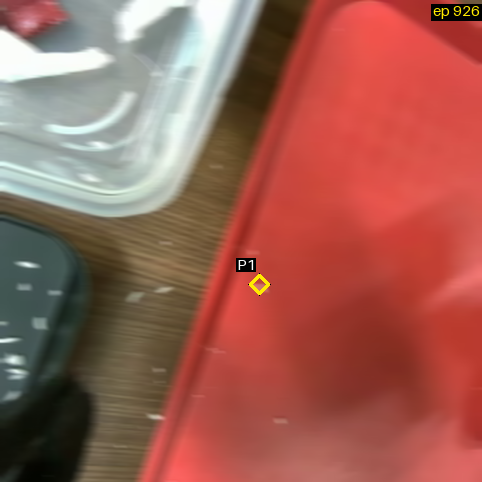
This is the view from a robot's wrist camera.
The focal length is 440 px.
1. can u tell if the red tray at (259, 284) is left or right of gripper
left
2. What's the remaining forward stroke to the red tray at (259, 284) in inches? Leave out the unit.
5.2
